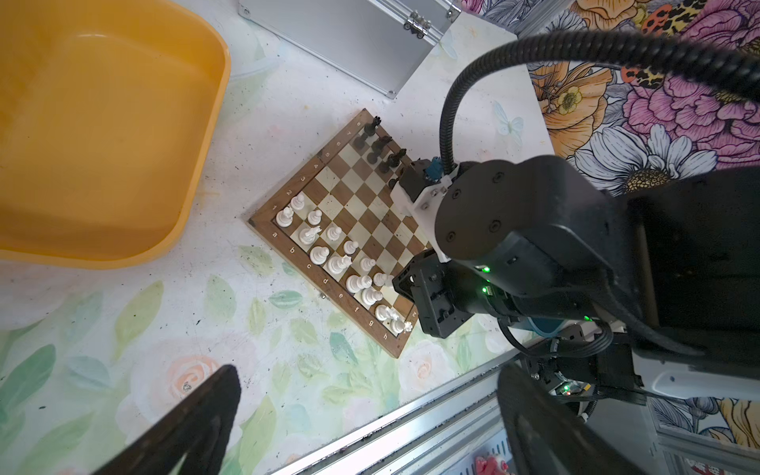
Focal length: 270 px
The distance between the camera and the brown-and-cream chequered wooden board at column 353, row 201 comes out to 359 mm.
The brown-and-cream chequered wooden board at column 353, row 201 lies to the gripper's left.
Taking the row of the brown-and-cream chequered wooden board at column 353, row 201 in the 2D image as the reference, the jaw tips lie below it.
